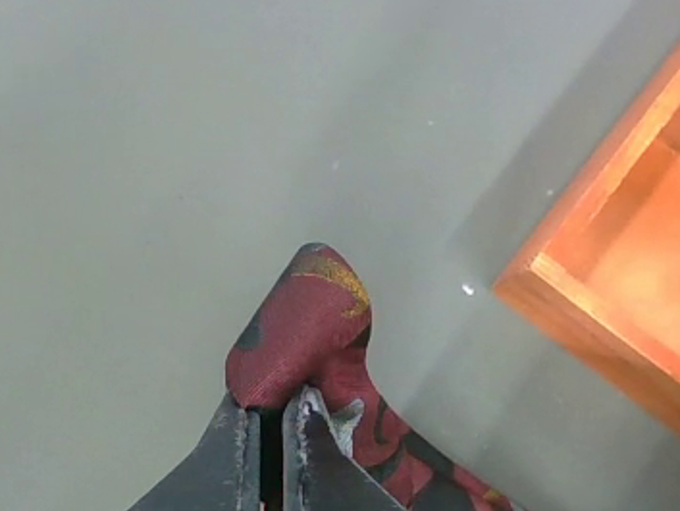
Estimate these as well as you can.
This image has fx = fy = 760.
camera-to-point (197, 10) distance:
30.2 centimeters
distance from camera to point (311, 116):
29.6 centimeters
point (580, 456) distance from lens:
27.6 centimeters
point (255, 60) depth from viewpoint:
29.9 centimeters
